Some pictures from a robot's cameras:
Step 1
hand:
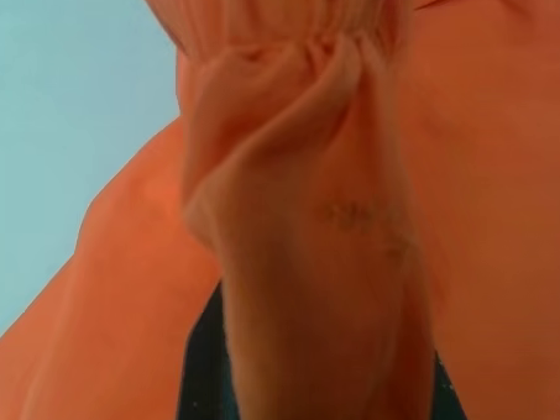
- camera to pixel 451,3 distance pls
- approximately 0.20 m
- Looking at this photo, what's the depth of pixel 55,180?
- approximately 0.24 m
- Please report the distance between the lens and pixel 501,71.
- approximately 0.18 m
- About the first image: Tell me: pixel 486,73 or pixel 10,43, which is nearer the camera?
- pixel 486,73
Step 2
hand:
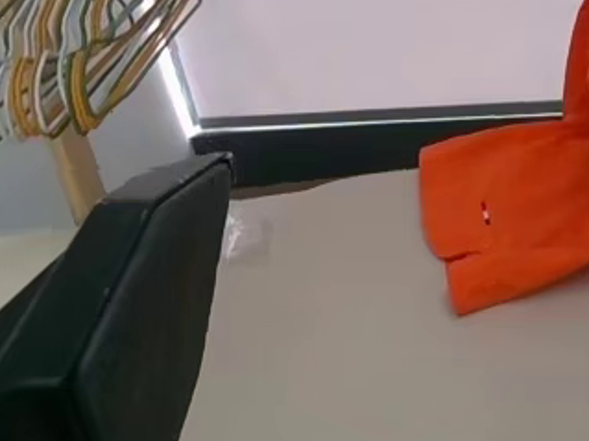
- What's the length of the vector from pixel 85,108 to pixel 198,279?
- approximately 0.61 m
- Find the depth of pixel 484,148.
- approximately 0.70 m
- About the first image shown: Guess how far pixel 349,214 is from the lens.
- approximately 0.07 m
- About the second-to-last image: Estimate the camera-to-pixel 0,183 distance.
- approximately 0.25 m
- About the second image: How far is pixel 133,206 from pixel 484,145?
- approximately 0.66 m
